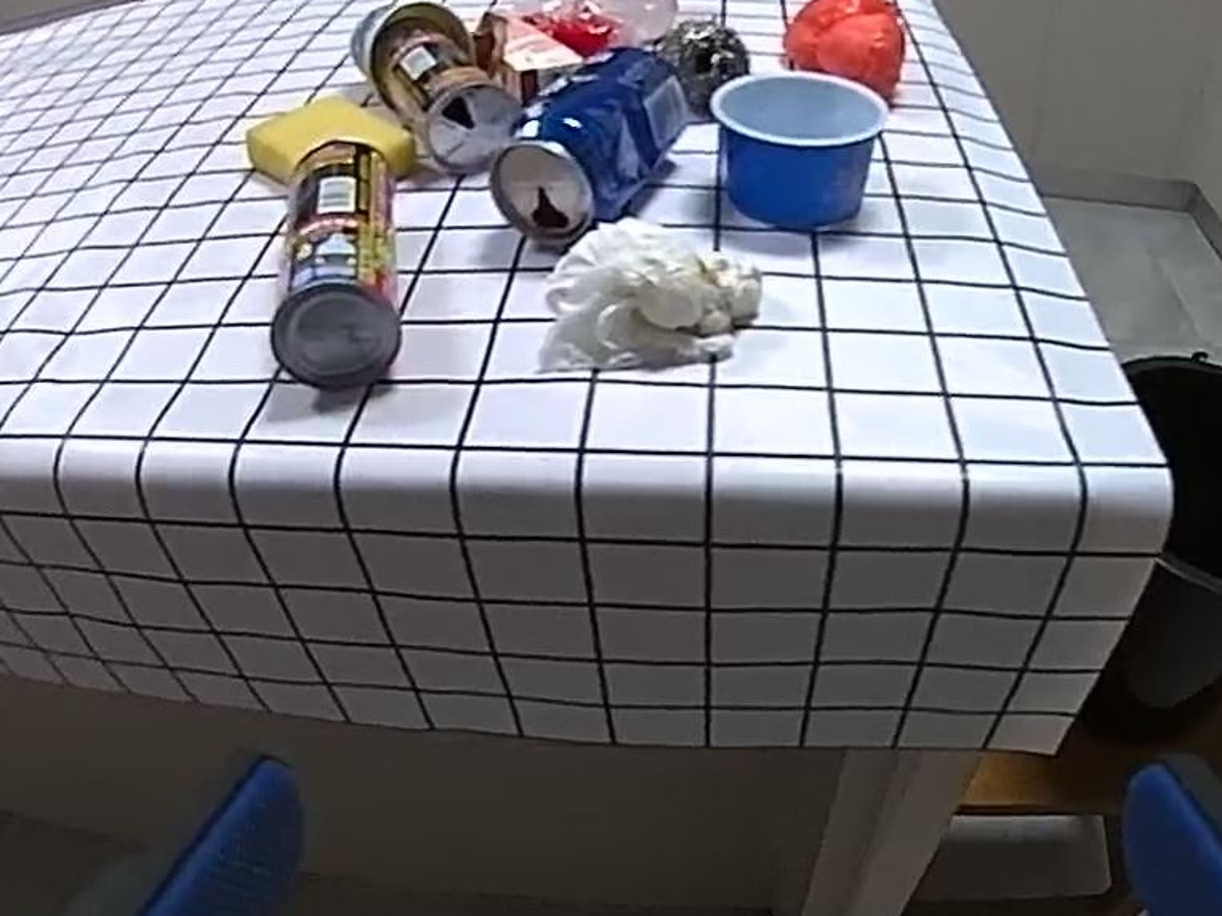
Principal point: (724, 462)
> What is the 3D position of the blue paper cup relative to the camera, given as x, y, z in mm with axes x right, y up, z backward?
(44, 186, -466)
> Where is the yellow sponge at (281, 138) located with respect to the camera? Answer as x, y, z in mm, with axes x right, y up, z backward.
(-232, 187, -479)
